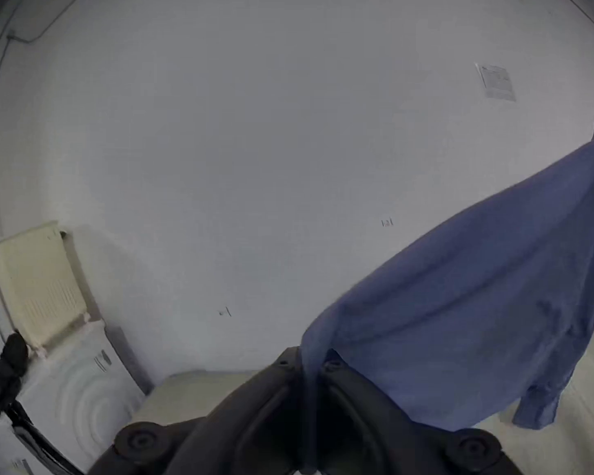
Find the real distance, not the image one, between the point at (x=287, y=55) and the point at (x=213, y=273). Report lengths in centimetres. Approx. 80.1 centimetres.
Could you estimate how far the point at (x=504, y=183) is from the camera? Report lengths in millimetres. Approx. 671 millimetres.
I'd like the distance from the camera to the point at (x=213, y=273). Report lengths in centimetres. Approx. 79.2 centimetres.
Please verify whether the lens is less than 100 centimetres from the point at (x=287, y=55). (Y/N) Y.
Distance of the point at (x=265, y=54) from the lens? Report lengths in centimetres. Approx. 63.1 centimetres.
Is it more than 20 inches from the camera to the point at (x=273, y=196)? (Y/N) Y.
